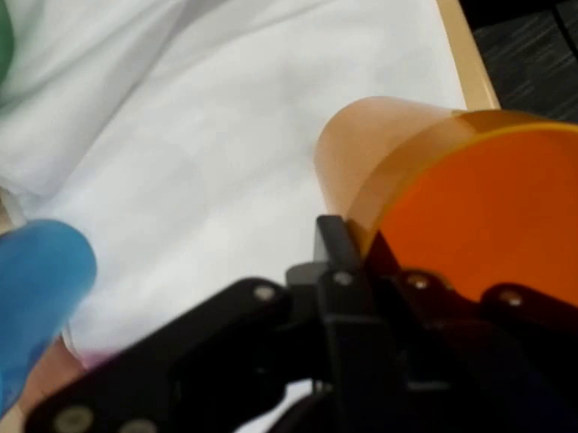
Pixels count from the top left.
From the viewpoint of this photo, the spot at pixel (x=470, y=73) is 14.1 inches away.
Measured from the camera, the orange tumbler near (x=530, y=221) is 7.7 inches away.
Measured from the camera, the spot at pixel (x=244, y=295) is 4.6 inches away.
